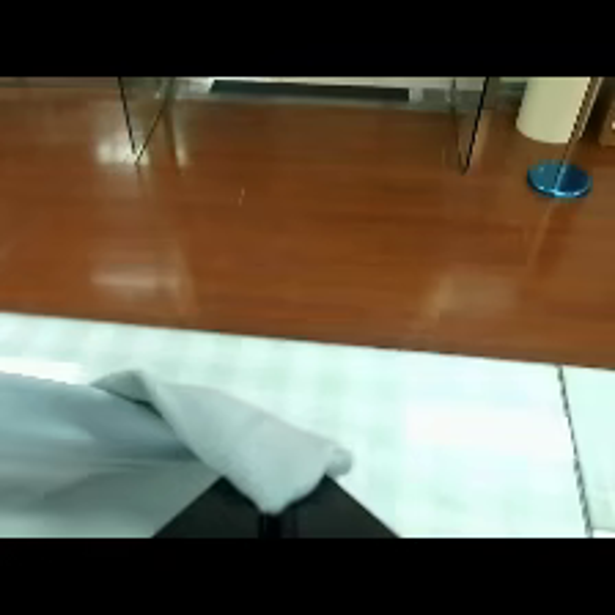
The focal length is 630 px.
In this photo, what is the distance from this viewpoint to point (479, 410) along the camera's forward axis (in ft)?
2.245

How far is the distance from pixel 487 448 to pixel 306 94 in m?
0.806

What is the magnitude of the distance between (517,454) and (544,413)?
0.067m

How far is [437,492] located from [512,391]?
16.3 centimetres

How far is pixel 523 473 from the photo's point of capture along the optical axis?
0.631 meters

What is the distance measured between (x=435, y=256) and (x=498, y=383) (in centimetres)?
23.3

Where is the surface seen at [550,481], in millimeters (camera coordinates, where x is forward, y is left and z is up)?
(623, -280, -139)

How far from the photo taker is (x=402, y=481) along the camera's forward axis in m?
0.627

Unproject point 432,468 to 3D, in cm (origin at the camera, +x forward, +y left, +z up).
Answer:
(63.7, -16.7, -12.8)

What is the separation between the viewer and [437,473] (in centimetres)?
63.2

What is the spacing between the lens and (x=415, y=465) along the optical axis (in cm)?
63.9

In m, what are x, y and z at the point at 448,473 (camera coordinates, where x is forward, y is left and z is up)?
(0.632, -0.182, -0.133)

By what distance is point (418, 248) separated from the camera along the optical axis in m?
0.883

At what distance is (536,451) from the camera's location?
0.647m

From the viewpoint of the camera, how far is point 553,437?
65.9cm

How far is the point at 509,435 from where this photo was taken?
0.662 m

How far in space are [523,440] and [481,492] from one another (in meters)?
0.082
